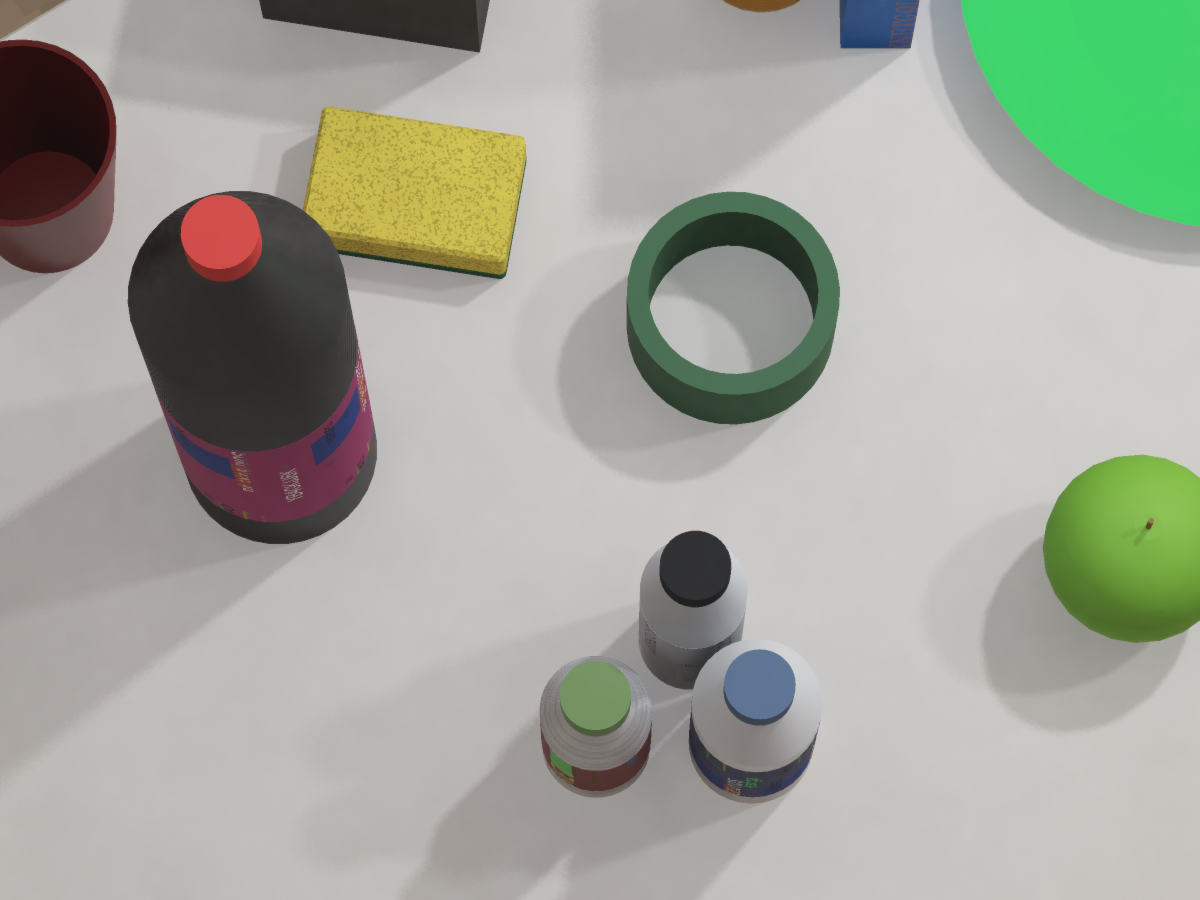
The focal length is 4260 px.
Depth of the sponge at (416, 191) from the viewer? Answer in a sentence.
The distance from the camera to the sponge at (416, 191) comes out to 6.4 feet.

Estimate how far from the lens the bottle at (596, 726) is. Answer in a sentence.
The bottle at (596, 726) appears at a camera distance of 5.9 feet.

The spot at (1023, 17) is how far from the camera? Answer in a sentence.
The distance from the camera to the spot at (1023, 17) is 6.5 feet.

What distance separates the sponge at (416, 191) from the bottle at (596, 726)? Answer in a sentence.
The direct distance between the sponge at (416, 191) and the bottle at (596, 726) works out to 0.9 feet.

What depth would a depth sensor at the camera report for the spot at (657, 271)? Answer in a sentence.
The spot at (657, 271) appears at a camera distance of 6.3 feet.

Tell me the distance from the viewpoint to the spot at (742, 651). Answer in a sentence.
The depth at the spot at (742, 651) is 6.0 feet.

